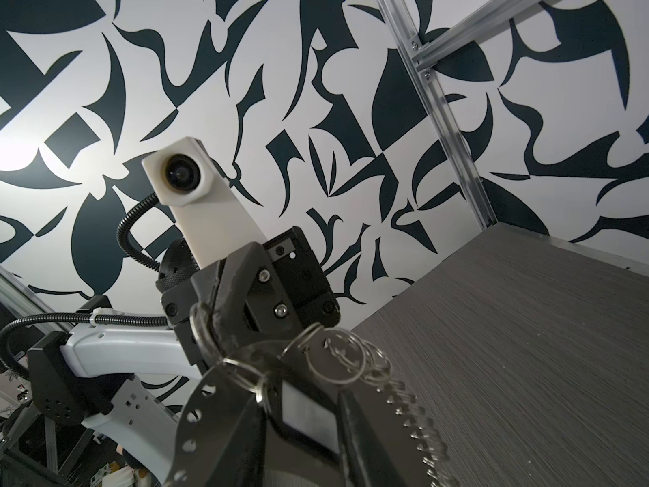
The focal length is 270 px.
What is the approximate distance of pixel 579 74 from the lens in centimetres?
39.2

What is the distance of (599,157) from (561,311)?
0.220 metres

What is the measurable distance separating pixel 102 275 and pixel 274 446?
0.748m

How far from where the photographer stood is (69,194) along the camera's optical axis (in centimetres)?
55.5

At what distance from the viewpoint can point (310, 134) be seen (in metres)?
0.626

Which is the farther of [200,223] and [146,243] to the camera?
[146,243]

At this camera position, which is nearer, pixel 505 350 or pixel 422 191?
pixel 505 350

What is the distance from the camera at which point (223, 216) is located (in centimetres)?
16.8

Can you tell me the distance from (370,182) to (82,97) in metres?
0.638

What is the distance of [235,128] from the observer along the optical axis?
1.936 ft

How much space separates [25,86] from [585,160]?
39.45 inches

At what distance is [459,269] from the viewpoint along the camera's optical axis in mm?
654

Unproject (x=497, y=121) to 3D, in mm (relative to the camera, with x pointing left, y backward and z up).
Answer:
(-328, -551, 217)

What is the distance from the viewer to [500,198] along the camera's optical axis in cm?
67.9

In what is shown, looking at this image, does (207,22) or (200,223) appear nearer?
(200,223)

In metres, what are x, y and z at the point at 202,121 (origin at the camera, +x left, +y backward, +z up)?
(0.268, -0.573, 0.248)

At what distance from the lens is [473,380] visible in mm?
448
